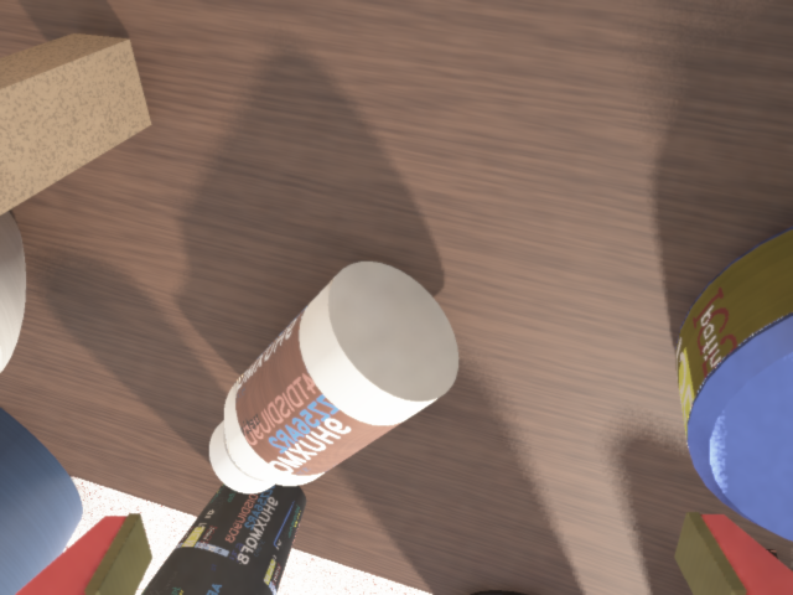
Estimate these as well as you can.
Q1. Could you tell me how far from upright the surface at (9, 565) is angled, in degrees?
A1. 5 deg

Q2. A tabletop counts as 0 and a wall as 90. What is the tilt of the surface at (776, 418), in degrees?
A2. 0 deg

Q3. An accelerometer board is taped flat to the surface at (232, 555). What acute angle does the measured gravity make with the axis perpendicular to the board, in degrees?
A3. 84 deg

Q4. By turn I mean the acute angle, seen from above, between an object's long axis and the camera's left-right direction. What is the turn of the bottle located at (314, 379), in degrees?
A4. 53 deg

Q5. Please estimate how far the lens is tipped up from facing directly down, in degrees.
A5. 41 deg

